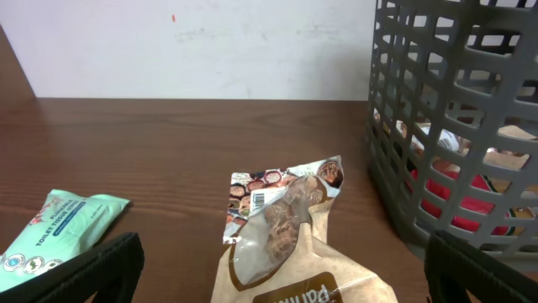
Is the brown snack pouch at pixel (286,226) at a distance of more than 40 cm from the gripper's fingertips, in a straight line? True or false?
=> false
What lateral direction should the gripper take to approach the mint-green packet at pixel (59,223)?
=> left
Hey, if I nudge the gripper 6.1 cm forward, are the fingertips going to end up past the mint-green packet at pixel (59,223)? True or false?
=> false
